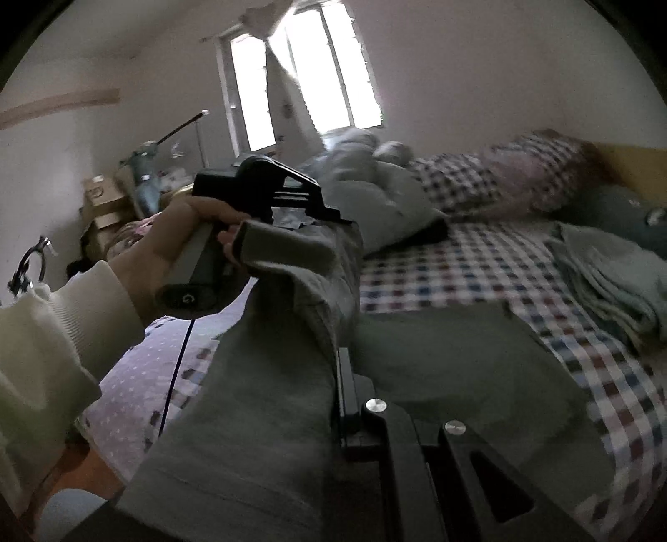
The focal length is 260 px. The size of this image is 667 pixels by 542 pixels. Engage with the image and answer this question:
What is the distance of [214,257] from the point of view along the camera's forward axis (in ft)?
0.487

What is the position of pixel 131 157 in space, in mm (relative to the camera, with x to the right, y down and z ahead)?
(-1344, -896, 1180)

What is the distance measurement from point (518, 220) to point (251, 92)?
1.716 meters

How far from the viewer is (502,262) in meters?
0.496

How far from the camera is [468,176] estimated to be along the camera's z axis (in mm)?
757

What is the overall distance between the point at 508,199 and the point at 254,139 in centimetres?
150.7

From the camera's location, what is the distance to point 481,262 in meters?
0.514

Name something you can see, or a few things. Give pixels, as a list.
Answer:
- pillow [538,171]
- sleeve [46,350]
- grey-green garment [259,417]

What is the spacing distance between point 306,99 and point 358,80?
1.138ft

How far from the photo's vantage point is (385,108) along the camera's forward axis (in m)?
1.114

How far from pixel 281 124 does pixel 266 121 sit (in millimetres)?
258

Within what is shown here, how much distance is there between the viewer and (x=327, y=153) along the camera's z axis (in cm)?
79.1

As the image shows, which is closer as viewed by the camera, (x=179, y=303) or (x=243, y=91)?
(x=179, y=303)

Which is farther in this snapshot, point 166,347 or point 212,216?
point 166,347

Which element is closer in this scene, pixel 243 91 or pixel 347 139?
pixel 347 139

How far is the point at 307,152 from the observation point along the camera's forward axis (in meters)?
1.264

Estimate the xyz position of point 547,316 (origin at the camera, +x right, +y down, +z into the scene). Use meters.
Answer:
(0.358, 0.045, 0.303)

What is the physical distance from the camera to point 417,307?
1.377 feet
